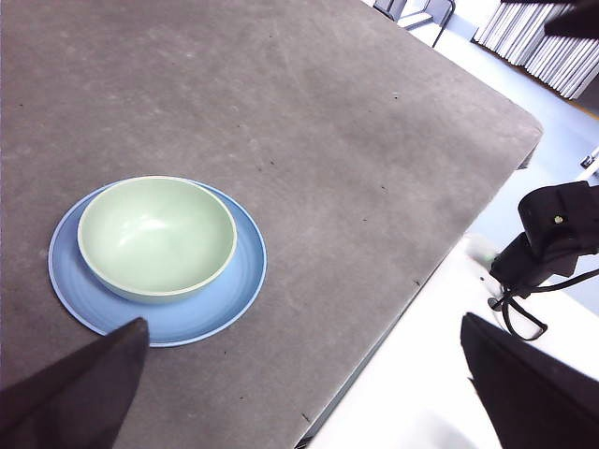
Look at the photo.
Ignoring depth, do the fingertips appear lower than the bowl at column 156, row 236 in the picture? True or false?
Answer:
True.
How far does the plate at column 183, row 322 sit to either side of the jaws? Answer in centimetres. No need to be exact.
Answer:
The lateral shift required before the jaws line up with the plate at column 183, row 322 is 12 centimetres left.
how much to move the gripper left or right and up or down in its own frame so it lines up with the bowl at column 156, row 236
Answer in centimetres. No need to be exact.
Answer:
The alignment correction needed for the bowl at column 156, row 236 in gripper coordinates is 16 centimetres left and 10 centimetres down.
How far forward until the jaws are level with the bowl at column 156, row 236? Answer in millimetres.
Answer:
Depth-wise, along the approach, the bowl at column 156, row 236 lies in front of the fingers by 309 millimetres.
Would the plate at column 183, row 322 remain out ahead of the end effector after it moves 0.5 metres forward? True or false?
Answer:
false
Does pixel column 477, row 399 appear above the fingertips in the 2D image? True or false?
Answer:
False.
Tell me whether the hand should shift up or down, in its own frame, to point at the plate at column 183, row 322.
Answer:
In the gripper frame, pointing straight at the plate at column 183, row 322 requires the gripper to move down.
